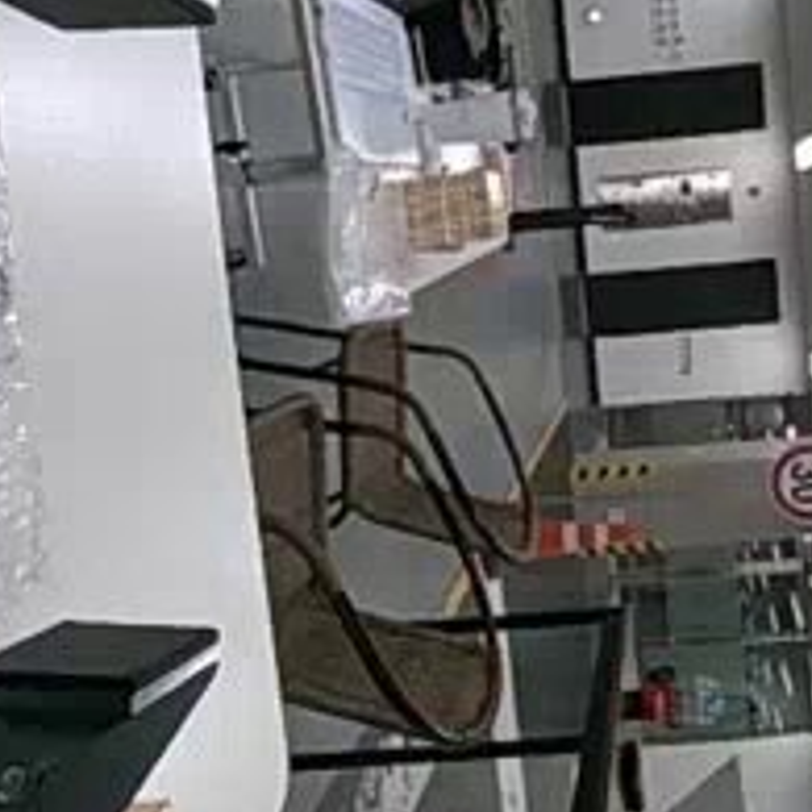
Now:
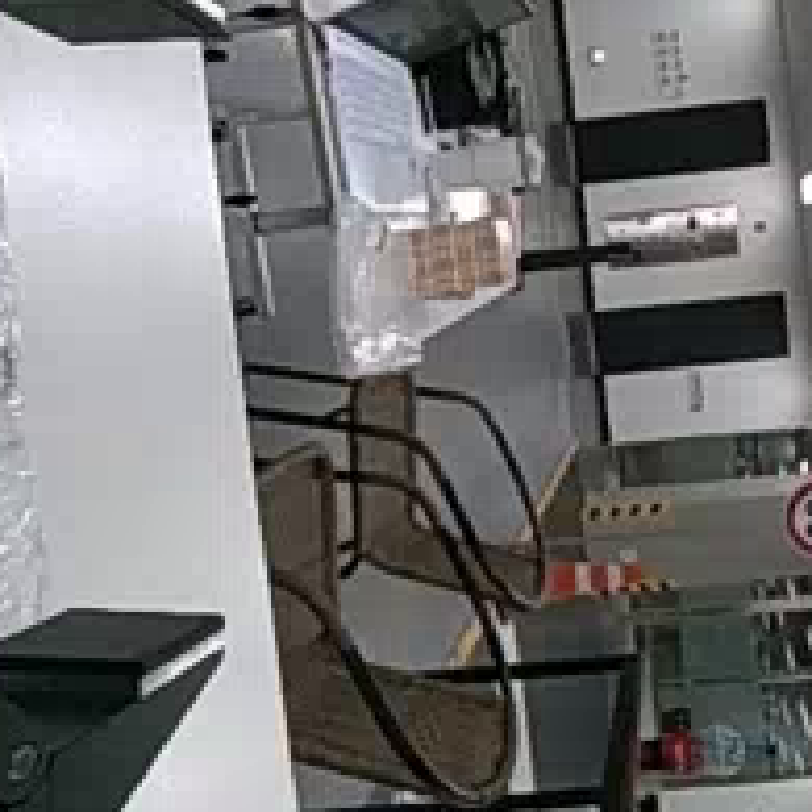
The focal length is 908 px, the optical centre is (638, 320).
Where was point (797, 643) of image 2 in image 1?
[780, 605]
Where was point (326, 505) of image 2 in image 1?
[316, 455]
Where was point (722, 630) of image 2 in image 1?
[707, 593]
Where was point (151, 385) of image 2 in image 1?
[143, 315]
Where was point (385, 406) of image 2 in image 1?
[375, 358]
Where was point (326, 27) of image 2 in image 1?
out of view
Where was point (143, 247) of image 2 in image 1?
[135, 180]
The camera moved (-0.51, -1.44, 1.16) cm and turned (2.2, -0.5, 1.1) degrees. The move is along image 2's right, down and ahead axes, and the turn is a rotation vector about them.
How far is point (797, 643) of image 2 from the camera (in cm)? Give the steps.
Same point in image 1: (780, 605)
Lens distortion: small
Without the rotation = (780, 605) rotated by (-2.2, 0.5, -1.1) degrees = (796, 641)
Shift in y = 641 − 643 = -2 px, too small to triangulate
Depth by eye ≈ 1096.0 cm
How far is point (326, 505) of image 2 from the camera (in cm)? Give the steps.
Same point in image 1: (316, 455)
Lens distortion: small
Without the rotation = (316, 455) rotated by (-2.2, 0.5, -1.1) degrees = (326, 497)
Shift in y = 497 − 505 = -8 px, too small to triangulate
Depth by eye ≈ 164.4 cm
